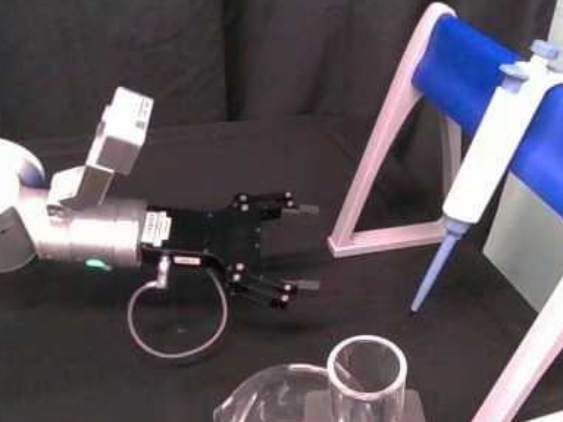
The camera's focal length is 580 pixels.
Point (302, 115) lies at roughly 93.2 cm from the camera.
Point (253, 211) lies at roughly 50.9 cm from the camera.
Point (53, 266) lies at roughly 61.3 cm from the camera.
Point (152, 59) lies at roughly 81.9 cm from the camera.
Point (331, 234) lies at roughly 65.4 cm from the camera.
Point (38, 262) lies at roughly 61.8 cm from the camera.
